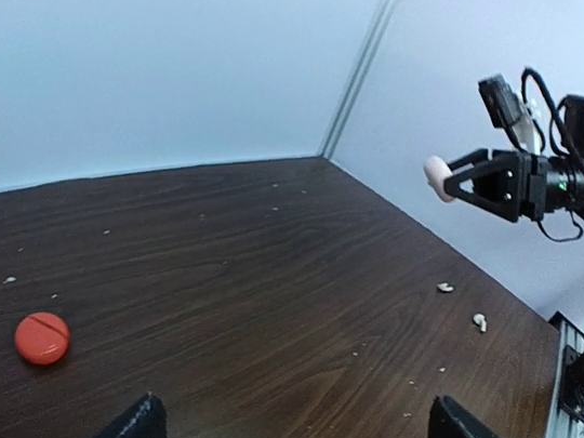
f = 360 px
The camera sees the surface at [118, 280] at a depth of 355 mm.
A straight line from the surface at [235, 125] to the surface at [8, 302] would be 519 mm long.
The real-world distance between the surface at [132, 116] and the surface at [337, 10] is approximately 484 mm.
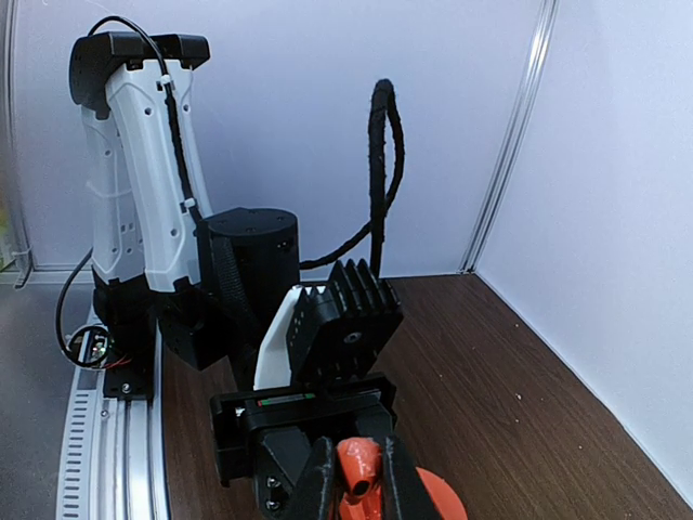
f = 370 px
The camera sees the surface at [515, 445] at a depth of 447 mm.
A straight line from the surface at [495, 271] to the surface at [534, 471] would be 536 mm long.
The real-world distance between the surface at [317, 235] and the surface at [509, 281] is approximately 461 mm.
